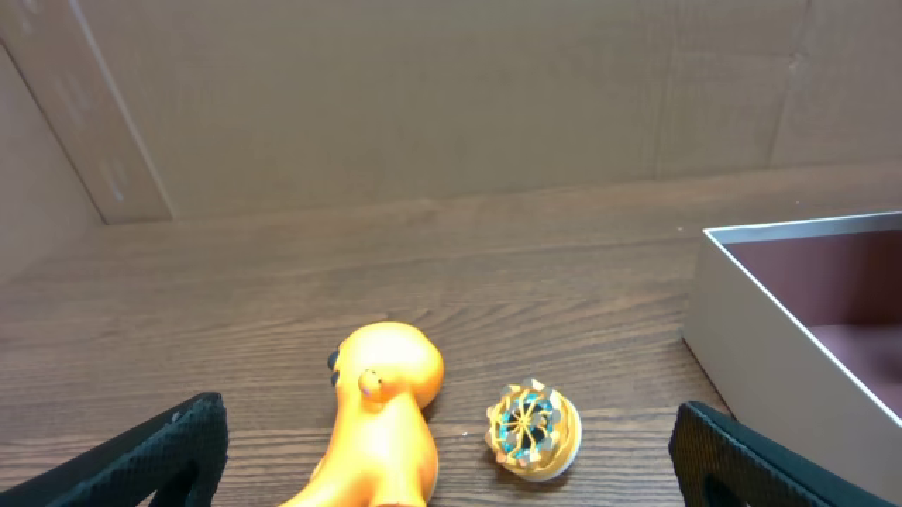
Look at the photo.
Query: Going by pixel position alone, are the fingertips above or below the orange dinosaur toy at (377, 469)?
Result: above
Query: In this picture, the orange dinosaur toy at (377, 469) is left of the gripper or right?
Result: left
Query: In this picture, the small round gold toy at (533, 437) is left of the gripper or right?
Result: right
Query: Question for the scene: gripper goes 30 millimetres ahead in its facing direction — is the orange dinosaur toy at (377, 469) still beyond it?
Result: yep
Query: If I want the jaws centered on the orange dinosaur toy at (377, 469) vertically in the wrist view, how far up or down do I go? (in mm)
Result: 103 down
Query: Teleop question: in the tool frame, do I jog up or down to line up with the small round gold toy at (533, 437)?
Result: down
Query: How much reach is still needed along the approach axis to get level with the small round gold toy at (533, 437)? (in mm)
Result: 106
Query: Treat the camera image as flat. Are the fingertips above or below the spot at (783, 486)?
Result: above
